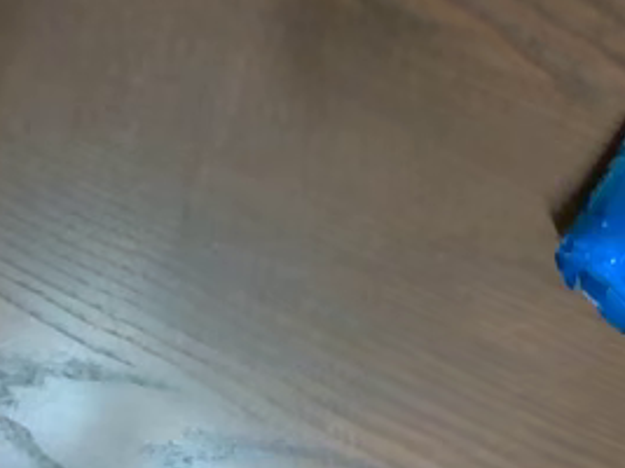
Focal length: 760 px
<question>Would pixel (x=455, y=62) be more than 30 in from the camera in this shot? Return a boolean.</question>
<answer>false</answer>
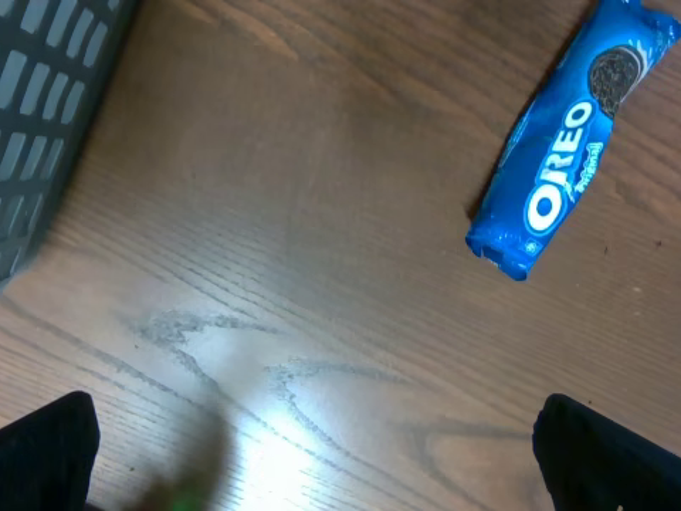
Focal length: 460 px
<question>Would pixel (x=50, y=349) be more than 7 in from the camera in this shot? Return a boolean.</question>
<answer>true</answer>
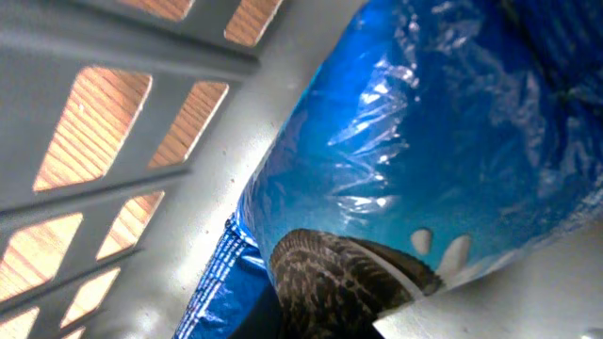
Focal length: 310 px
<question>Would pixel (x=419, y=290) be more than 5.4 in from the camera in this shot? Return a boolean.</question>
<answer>false</answer>
